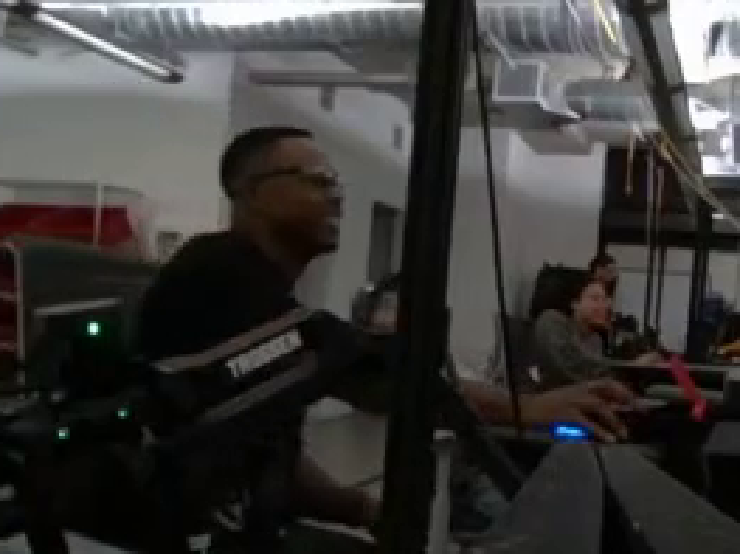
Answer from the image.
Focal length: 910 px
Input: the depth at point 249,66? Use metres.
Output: 5.42 metres
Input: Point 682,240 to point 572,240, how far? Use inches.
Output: 23 inches
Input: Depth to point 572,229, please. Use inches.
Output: 193 inches
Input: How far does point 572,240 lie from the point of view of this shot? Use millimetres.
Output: 4893 millimetres
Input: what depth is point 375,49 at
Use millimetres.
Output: 4677 millimetres
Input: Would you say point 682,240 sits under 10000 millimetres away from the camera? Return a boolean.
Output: true
